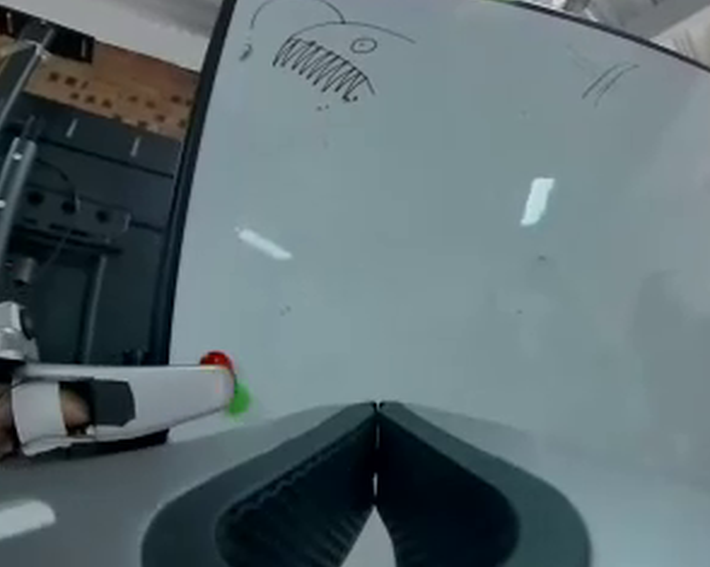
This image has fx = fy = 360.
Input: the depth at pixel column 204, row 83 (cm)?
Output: 36.7 cm
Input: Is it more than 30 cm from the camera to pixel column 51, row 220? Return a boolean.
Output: True
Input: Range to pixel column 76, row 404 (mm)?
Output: 133 mm
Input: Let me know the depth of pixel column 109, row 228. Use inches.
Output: 24.4 in
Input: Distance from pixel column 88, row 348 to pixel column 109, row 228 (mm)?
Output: 226 mm
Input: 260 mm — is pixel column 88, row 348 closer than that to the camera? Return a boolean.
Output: False
